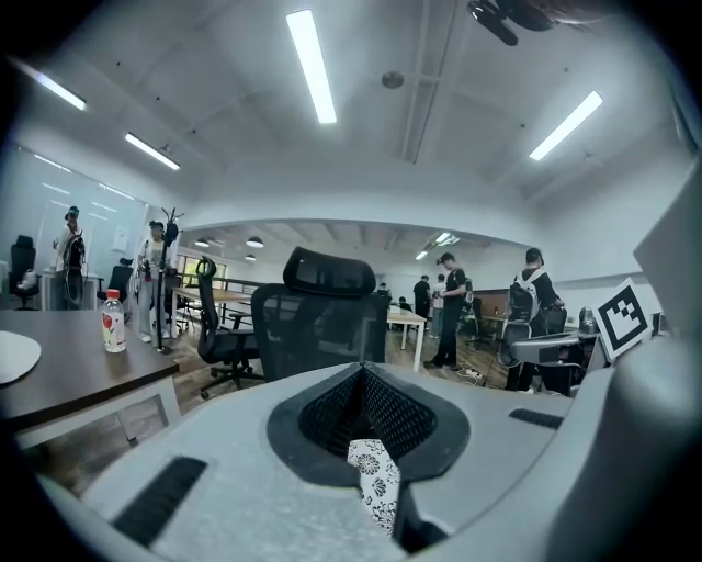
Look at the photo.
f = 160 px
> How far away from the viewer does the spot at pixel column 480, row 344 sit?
294.1 centimetres.
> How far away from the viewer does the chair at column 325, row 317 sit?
54.3 centimetres.
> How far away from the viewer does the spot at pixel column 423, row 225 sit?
226.7 centimetres.
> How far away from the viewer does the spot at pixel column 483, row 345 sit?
288.8 centimetres.
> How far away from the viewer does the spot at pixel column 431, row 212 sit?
225.0 centimetres.
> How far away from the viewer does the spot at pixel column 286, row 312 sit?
47.6 centimetres.
